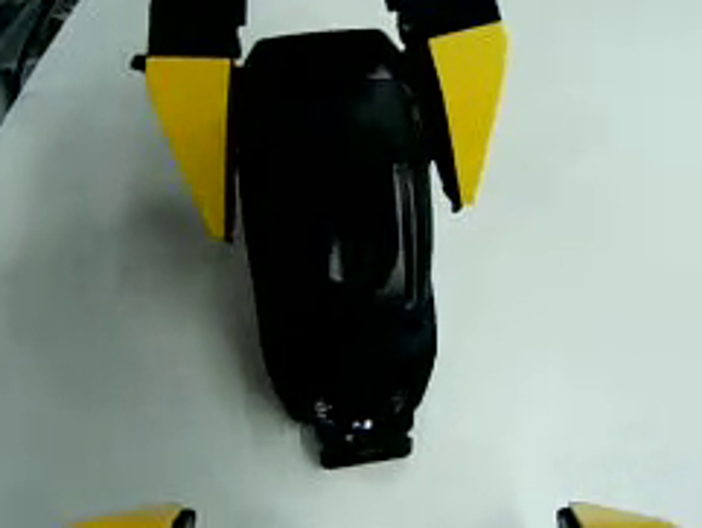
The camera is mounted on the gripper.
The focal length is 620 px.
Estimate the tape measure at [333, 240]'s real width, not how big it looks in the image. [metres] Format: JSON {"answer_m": 0.041}
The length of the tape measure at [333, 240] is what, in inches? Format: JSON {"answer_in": 4.3}
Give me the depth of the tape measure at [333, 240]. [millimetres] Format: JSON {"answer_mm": 130}
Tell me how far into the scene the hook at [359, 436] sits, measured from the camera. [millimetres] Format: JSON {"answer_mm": 147}
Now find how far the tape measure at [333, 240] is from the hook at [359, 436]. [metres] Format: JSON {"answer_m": 0.053}
